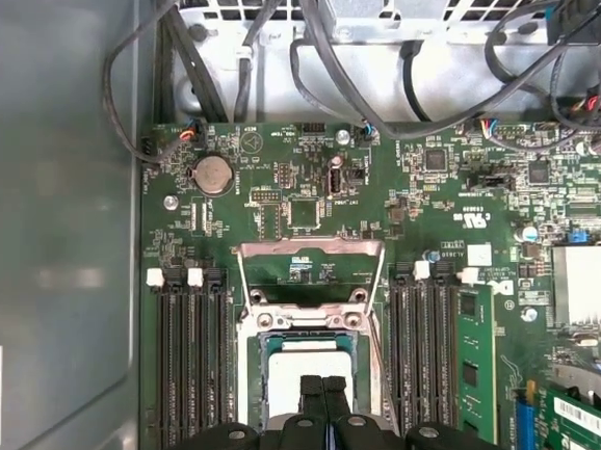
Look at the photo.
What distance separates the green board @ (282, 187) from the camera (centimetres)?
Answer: 23 cm
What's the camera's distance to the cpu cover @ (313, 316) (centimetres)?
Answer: 21 cm
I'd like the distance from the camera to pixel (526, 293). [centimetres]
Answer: 22 cm
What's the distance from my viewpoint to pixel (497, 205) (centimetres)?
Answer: 23 cm
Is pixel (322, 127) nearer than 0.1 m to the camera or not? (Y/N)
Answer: N
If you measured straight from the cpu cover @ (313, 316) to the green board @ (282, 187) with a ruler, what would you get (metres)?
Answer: 0.07 m
